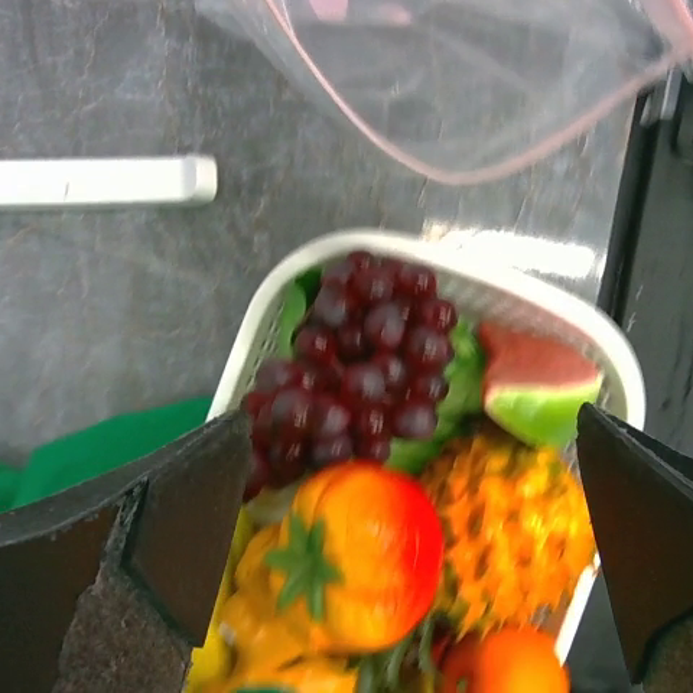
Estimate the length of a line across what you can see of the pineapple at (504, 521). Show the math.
True size ≈ 10.2 cm
Edge pixels: (488, 429), (523, 624)
Size in pixels = sqrt((523 - 488)^2 + (624 - 429)^2) = 198 px
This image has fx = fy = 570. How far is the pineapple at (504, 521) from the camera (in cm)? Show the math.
Distance from the camera = focal length * true size / size in pixels = 570 * 10.2 / 198 = 29.4 cm
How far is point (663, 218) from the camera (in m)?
0.419
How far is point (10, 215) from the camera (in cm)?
38.9
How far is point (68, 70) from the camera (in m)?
0.387
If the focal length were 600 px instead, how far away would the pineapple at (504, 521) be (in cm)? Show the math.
Distance from the camera = focal length * true size / size in pixels = 600 * 10.2 / 198 = 30.9 cm
